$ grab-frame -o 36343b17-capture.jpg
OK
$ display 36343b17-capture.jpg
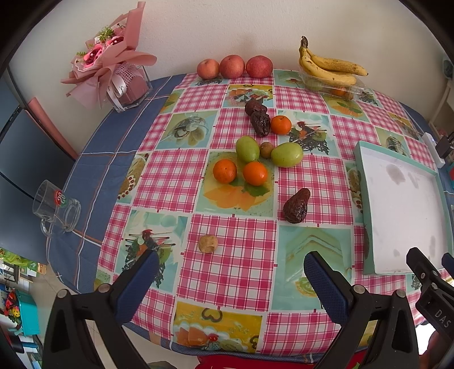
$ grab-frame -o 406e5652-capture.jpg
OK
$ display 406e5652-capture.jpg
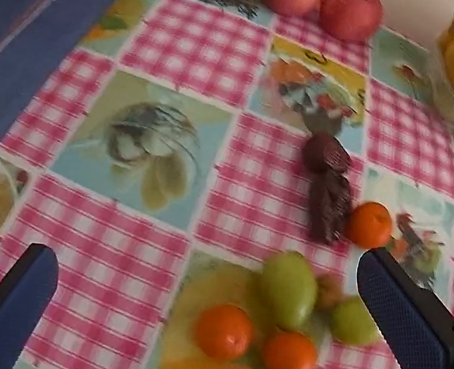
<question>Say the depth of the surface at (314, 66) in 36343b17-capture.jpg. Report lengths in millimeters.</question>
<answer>294 mm, roughly.</answer>
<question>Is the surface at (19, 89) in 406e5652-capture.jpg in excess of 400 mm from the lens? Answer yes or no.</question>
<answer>no</answer>
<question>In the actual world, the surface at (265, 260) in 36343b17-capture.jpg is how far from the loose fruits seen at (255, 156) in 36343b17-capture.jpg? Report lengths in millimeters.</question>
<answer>I'd say 150 mm.</answer>
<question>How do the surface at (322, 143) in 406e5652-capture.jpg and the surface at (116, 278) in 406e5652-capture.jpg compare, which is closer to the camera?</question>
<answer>The surface at (116, 278) in 406e5652-capture.jpg, it seems.</answer>
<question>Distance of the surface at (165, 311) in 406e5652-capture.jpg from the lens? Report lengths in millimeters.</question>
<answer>Looks like 230 mm.</answer>
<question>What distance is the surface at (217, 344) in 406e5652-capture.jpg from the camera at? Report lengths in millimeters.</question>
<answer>The camera is 205 mm from the surface at (217, 344) in 406e5652-capture.jpg.</answer>
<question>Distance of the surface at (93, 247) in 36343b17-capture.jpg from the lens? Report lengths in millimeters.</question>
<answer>Around 251 mm.</answer>
